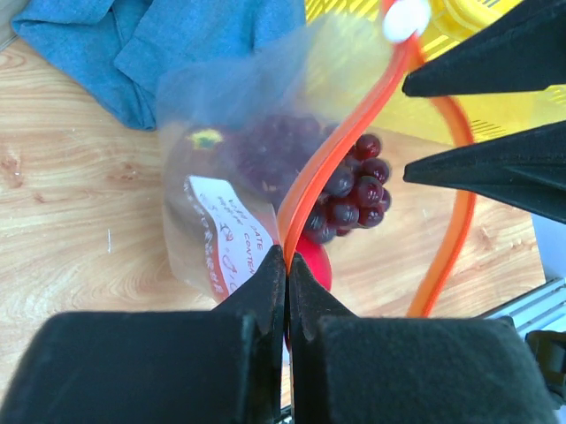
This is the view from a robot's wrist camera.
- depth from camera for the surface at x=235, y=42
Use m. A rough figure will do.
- Looks like 0.35 m.
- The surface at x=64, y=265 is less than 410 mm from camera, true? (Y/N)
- Y.
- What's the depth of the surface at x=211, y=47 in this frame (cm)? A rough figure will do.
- The camera is 33 cm from the surface at x=211, y=47.
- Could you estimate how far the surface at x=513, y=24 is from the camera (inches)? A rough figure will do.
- About 5 in.
